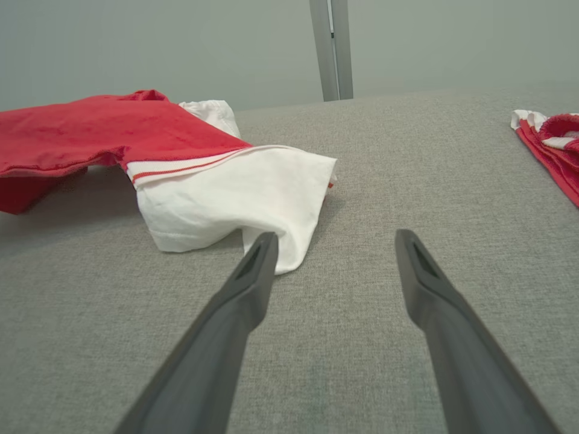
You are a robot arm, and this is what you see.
Input: Tell me the distance from the camera to the spot at pixel (108, 70). (Unit: cm)
Output: About 75.2 centimeters.
Input: I need the depth offset of the wall @ (121, 42) relative to the spot at pixel (241, 411), please. (Unit: cm)
Output: About 55.7 centimeters.
Input: How do the spot at pixel (355, 21) and the spot at pixel (141, 58) compare, which is closer to the camera?
Output: The spot at pixel (355, 21) is the nearer one.
Input: Work out how far the wall @ (121, 42) is from the spot at pixel (239, 335). (Unit: cm)
Output: My estimate is 84.2 centimeters.
Input: i need the depth for the spot at pixel (355, 211)
(Unit: cm)
Output: About 21.8 centimeters from the camera.
